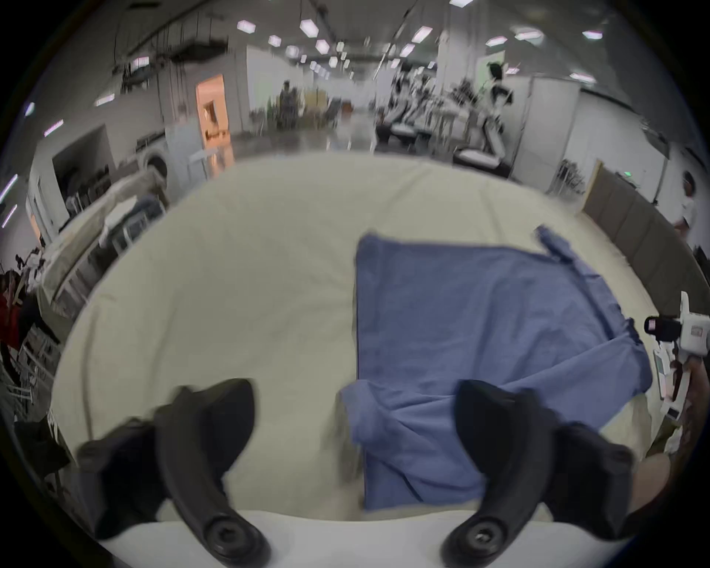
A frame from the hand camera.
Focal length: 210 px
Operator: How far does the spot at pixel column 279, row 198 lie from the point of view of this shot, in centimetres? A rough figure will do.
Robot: roughly 44 centimeters
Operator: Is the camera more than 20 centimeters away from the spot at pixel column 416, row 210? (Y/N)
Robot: Y
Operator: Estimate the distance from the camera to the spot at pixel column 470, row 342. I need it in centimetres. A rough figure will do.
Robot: roughly 20 centimeters
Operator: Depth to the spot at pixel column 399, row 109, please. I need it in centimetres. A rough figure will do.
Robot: roughly 266 centimeters
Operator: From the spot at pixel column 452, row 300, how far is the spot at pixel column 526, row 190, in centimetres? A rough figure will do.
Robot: roughly 93 centimeters
